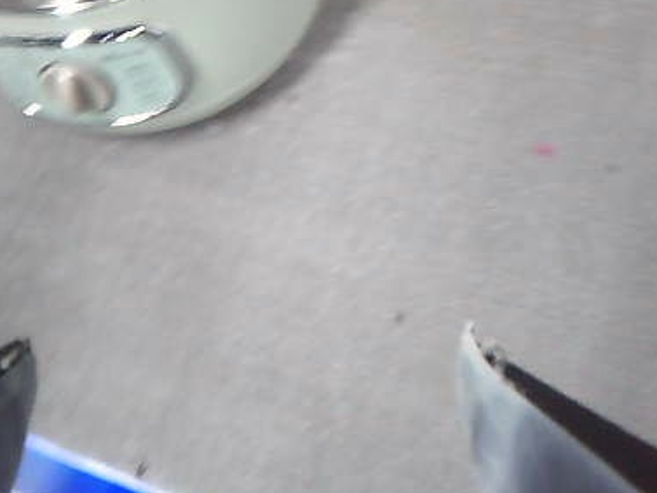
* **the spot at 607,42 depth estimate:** 49.3 cm
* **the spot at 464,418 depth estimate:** 41.1 cm
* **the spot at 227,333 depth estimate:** 44.6 cm
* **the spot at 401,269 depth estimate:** 44.8 cm
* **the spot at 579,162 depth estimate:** 46.2 cm
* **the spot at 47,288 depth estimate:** 47.3 cm
